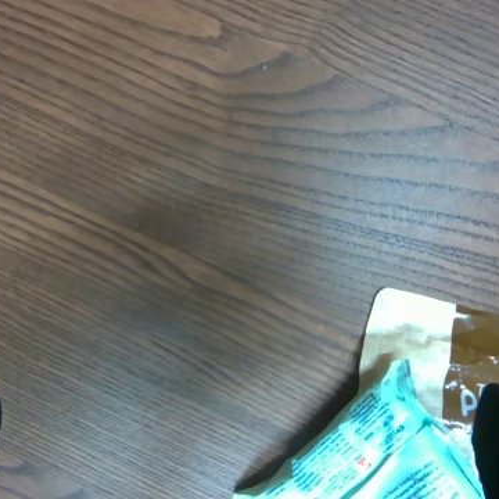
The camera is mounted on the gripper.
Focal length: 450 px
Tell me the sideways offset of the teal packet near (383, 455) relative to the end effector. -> 0.078 meters to the right
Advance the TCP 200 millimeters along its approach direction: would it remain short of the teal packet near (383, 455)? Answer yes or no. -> no
